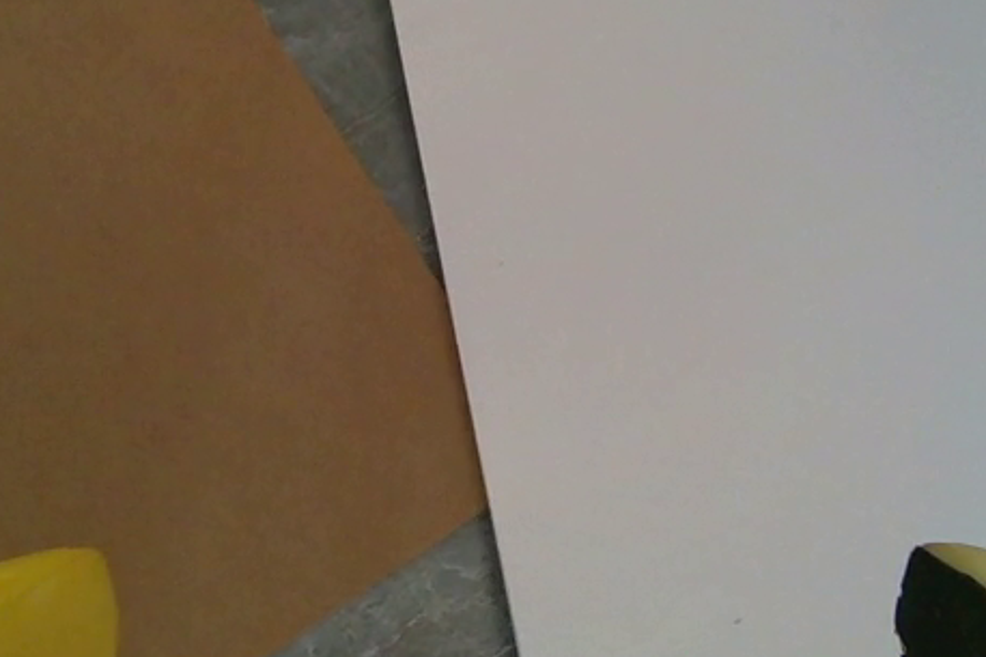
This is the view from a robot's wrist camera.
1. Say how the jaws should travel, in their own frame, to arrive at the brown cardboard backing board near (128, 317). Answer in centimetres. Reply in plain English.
The TCP reaches the brown cardboard backing board near (128, 317) after a tool-frame translation of 12.6 cm to the left, 6.3 cm down and 17.8 cm forward.
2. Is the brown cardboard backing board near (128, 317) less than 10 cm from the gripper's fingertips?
No
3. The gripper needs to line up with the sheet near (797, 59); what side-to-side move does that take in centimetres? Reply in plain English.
Roughly 12.4 cm to the right for the sheet near (797, 59).
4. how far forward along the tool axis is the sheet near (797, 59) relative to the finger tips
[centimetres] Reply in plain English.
Approximately 29.8 cm.
